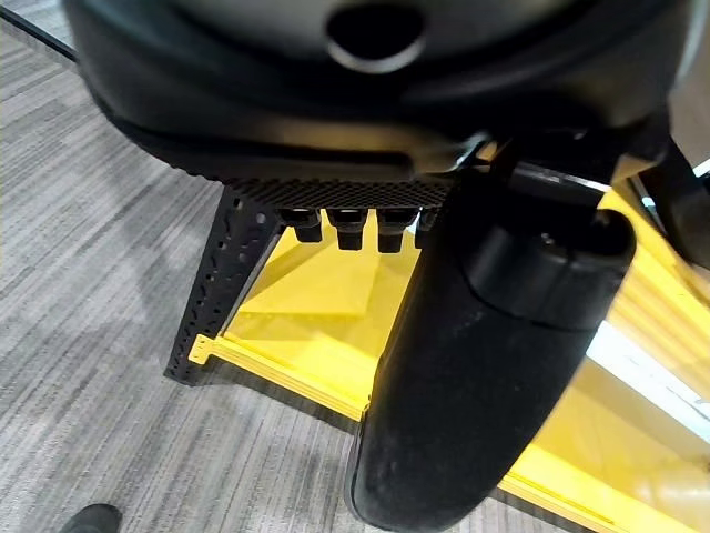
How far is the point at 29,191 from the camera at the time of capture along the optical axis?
1.880 feet

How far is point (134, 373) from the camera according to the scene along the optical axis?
1.743ft

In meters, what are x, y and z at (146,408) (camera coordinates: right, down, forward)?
(-0.341, 0.188, 0.519)

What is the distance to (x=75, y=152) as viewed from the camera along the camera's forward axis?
2.128 feet

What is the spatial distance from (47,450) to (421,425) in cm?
59.8

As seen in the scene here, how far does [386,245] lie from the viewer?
0.161 m

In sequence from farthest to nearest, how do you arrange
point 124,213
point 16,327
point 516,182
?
point 124,213 → point 16,327 → point 516,182

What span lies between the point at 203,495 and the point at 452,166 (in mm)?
616

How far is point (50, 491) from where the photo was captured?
0.425 m

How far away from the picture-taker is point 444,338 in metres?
0.065

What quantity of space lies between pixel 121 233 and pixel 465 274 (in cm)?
74.4

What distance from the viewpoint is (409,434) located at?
77mm

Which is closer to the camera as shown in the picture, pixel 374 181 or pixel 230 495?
pixel 374 181

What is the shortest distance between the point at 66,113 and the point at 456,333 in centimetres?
95.0

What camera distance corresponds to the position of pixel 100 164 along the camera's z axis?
2.174 ft

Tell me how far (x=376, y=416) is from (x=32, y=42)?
1122mm

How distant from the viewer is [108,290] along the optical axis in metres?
0.567

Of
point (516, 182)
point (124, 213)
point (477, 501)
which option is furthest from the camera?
point (124, 213)

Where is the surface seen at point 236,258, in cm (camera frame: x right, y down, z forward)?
(-13.2, -2.7, 33.6)

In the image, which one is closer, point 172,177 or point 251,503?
point 251,503

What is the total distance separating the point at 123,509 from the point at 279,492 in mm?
215

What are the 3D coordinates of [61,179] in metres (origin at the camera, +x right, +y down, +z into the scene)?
(-0.562, -0.195, 0.611)

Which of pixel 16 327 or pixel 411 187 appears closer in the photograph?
pixel 411 187
